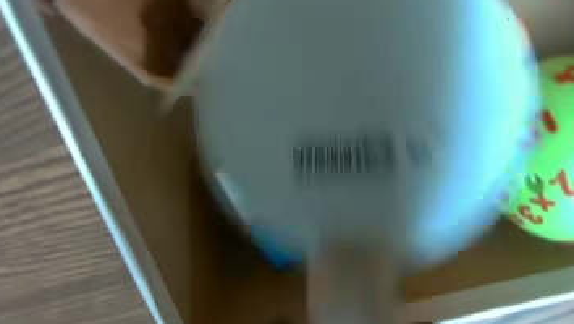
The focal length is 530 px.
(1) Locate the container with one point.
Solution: 566,287
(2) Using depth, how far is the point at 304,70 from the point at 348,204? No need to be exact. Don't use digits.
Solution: Two centimetres
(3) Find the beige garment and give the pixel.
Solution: No beige garment in this image
